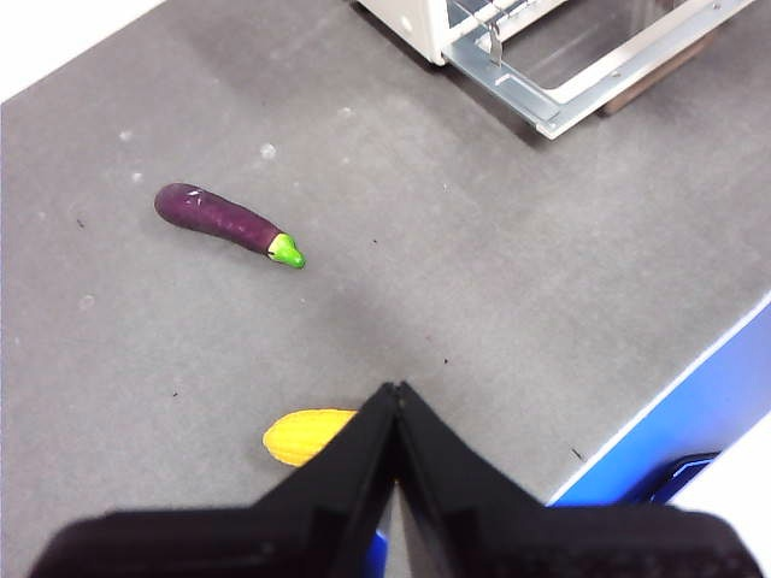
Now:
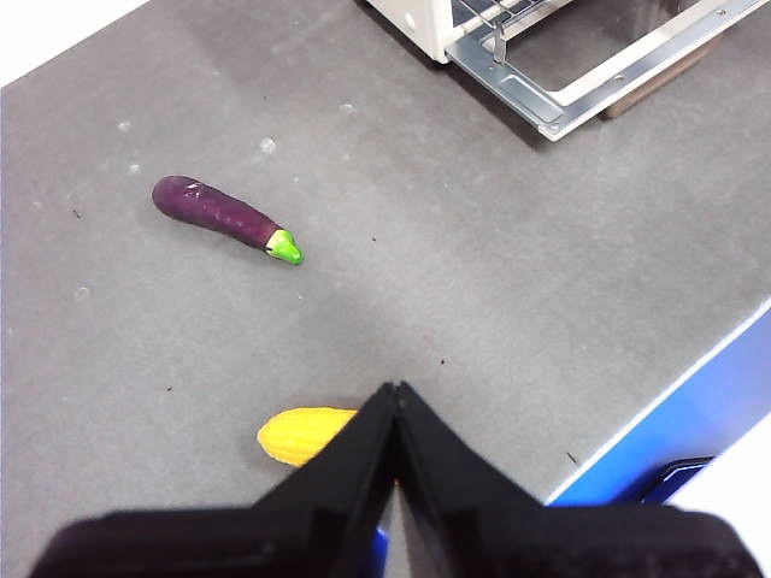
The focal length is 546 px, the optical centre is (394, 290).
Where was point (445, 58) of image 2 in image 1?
[441, 60]
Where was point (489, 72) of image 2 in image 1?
[486, 73]
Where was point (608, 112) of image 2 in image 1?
[606, 109]
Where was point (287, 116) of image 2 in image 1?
[286, 121]
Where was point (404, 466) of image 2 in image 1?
on the gripper
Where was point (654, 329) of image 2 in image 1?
[657, 323]
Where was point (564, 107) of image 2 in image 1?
[561, 105]
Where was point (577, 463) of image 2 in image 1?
[583, 459]
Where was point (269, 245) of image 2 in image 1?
[271, 249]
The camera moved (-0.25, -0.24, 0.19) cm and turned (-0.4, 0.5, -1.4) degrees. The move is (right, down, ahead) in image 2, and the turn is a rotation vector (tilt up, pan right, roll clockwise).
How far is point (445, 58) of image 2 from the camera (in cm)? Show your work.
In image 1: (441, 60)
Lens distortion: small
With the camera's turn undone = (441, 60) rotated by (0.4, -0.5, 1.4) degrees = (442, 57)
Parallax in x = 442 - 445 = -3 px, too small to triangulate
Depth ≈ 55.3 cm
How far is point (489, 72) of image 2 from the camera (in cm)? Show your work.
In image 1: (486, 73)
Lens distortion: small
With the camera's turn undone = (486, 73) rotated by (0.4, -0.5, 1.4) degrees = (487, 71)
Parallax in x = 487 - 489 = -2 px, too small to triangulate
Depth ≈ 51.3 cm
